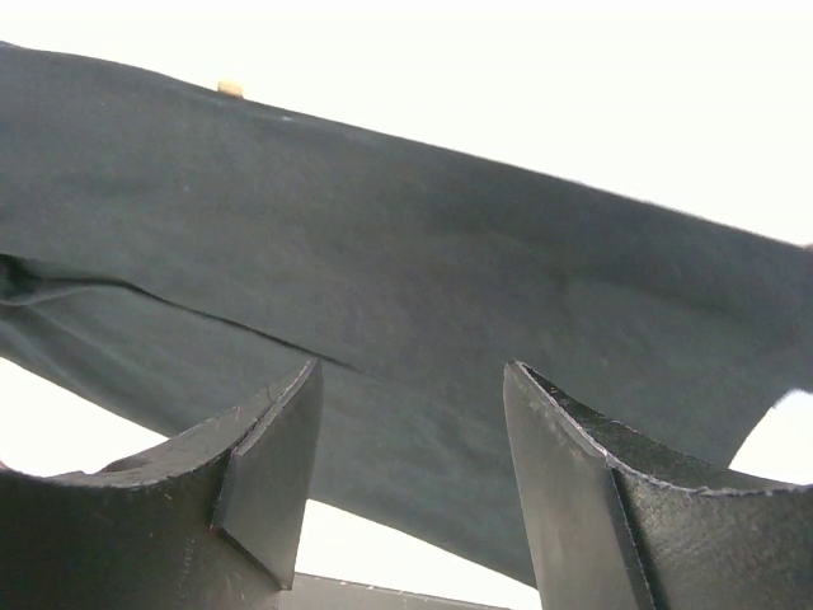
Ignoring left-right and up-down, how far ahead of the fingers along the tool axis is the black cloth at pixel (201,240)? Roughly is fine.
~0.10 meters

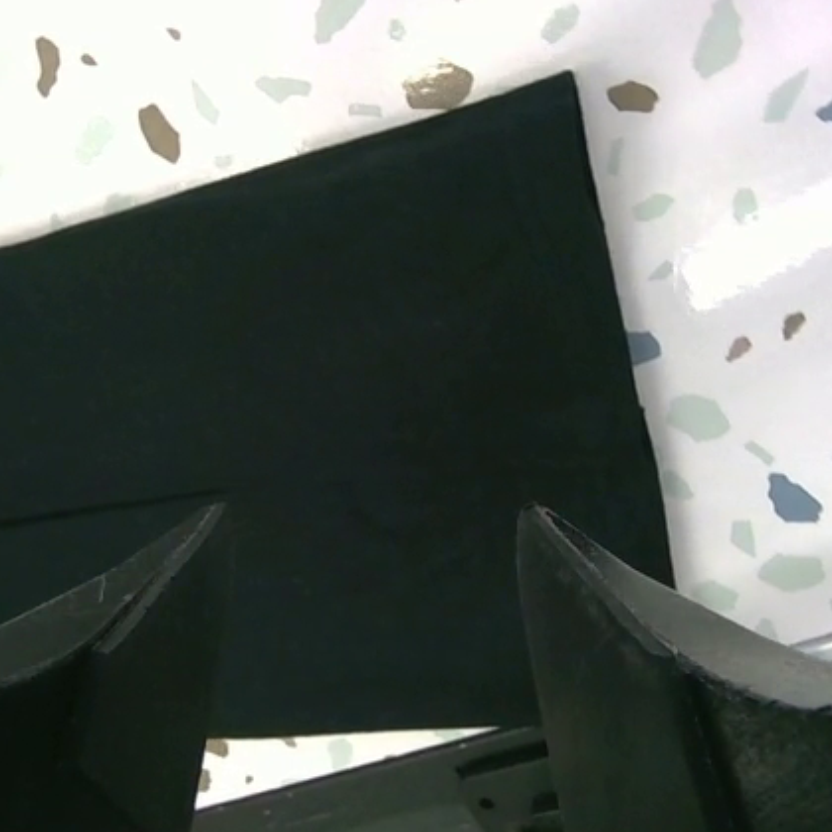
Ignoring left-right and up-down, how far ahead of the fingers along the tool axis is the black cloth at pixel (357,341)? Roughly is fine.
~0.12 meters

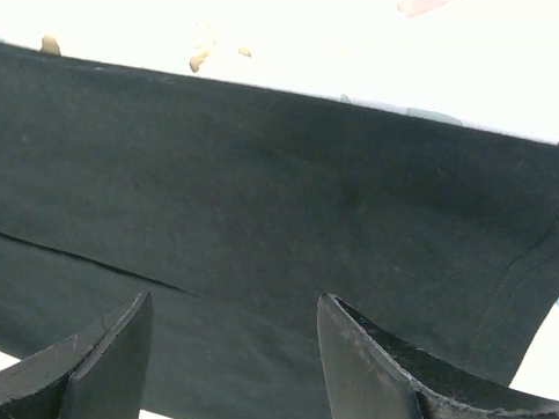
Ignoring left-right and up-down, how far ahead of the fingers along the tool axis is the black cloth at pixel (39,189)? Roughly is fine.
~0.10 meters

